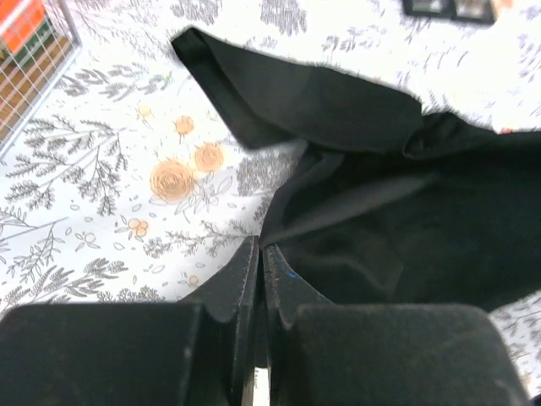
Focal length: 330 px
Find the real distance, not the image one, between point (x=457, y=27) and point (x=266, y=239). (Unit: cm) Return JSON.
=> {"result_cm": 39.4}
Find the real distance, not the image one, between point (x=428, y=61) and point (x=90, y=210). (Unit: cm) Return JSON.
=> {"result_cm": 42.0}
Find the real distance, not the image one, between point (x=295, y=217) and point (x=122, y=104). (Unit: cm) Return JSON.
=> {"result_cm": 19.2}
